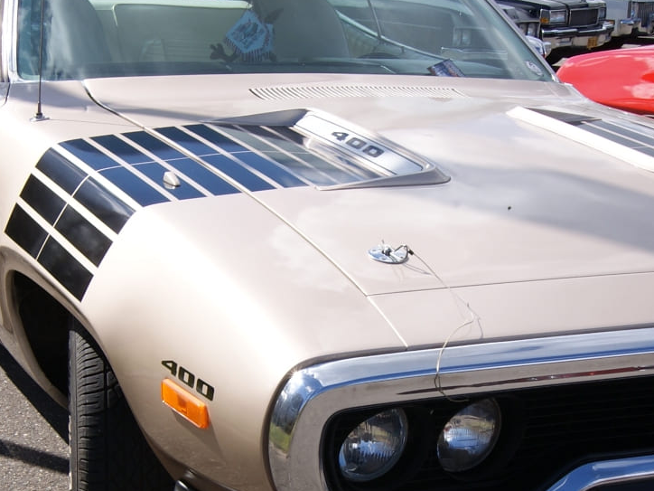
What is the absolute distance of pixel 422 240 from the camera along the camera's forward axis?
2148mm

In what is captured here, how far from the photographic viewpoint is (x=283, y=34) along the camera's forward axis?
11.4 ft

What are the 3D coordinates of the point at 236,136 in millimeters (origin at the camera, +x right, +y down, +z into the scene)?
(-205, -247, 2718)

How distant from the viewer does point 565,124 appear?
3022mm

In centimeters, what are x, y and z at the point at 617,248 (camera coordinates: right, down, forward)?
(55, 0, 219)

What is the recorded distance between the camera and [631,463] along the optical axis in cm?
198

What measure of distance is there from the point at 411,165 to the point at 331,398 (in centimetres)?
89

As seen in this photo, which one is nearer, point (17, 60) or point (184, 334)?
point (184, 334)

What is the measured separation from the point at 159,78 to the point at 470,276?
56.8 inches

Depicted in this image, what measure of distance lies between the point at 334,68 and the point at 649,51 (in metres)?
2.88

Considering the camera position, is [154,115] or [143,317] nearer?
[143,317]

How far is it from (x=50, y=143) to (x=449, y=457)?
1.23 meters

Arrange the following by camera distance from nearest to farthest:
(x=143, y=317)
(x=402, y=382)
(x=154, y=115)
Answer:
(x=402, y=382)
(x=143, y=317)
(x=154, y=115)

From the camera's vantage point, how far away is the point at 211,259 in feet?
6.78

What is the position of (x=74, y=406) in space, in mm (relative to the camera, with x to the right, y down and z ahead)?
(-504, 324, 2404)

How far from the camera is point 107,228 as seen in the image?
2301 mm

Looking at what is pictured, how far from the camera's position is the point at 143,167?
8.11 ft

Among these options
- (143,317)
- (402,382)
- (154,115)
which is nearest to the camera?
(402,382)

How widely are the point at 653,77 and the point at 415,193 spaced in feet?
11.9

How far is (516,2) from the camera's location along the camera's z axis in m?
13.8

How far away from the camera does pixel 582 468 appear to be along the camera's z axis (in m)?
1.97

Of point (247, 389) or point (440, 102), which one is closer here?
point (247, 389)

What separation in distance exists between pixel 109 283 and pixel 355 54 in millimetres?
1529
